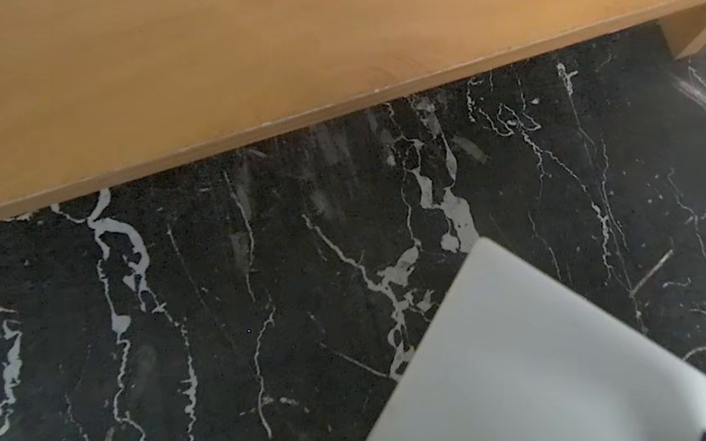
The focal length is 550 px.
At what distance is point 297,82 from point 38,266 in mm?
144

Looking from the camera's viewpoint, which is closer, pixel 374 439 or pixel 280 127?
pixel 374 439

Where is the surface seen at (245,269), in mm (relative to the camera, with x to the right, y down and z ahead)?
(-39, 17, 245)

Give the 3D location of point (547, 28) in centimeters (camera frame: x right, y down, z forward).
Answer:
(5.9, -5.6, 15.9)

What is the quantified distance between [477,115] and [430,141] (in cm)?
2.3

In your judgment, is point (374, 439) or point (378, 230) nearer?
point (374, 439)

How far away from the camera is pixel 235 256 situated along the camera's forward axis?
0.807ft

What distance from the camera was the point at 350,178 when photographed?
0.788ft

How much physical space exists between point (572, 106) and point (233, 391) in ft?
0.571

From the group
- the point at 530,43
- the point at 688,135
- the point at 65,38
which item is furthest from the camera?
the point at 688,135

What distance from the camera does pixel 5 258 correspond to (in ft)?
0.856

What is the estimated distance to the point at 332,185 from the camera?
0.241 metres

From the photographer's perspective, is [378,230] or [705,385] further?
[378,230]

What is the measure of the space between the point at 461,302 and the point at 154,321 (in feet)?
0.594

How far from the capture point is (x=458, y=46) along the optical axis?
0.534 feet

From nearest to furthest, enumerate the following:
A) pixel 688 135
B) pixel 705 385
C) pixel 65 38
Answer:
pixel 705 385 < pixel 65 38 < pixel 688 135

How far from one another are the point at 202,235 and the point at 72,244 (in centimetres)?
4.8

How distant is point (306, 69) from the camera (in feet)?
0.555

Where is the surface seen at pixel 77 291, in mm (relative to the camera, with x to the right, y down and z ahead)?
(-100, 23, 255)

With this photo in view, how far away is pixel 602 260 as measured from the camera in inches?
8.62

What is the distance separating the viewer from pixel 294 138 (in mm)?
246

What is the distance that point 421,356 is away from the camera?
94 millimetres

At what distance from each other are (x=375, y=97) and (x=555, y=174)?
0.320 ft
